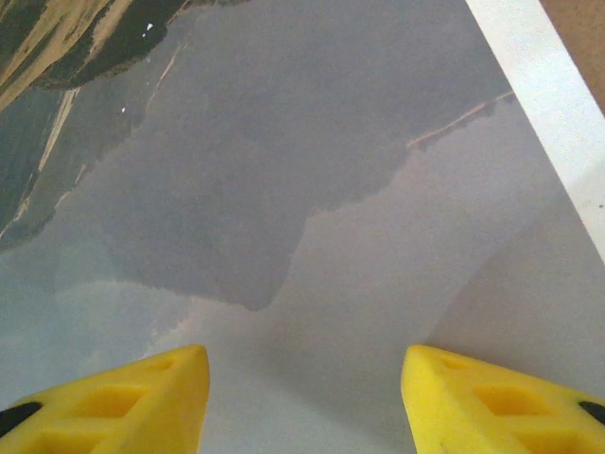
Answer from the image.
distance camera to the surface at (108, 359) - 131 millimeters
distance camera to the surface at (456, 372) - 75 millimeters
distance camera to the surface at (153, 241) - 124 millimeters
distance camera to the surface at (357, 204) - 98 millimeters
distance camera to the surface at (155, 308) - 123 millimeters
distance camera to the surface at (453, 431) - 66 millimeters
